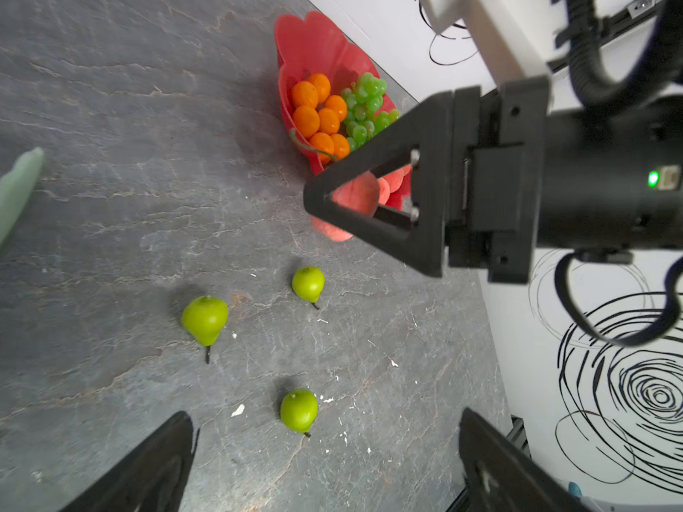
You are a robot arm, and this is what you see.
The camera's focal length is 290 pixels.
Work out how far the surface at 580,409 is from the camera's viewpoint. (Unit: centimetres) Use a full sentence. Looking through the camera, the surface at 580,409 is about 61.8 cm away.
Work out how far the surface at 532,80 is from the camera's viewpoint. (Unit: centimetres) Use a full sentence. Looking through the camera, the surface at 532,80 is about 9.5 cm away.
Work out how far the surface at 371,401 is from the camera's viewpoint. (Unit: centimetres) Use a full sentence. Looking through the camera, the surface at 371,401 is about 33.3 cm away.
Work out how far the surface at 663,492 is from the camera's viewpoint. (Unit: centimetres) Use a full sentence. Looking through the camera, the surface at 663,492 is about 53.6 cm away.
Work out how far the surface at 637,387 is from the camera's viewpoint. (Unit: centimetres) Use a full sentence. Looking through the camera, the surface at 637,387 is about 56.7 cm away.
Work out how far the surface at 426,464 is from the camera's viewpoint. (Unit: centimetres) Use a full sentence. Looking through the camera, the surface at 426,464 is about 38.1 cm away.
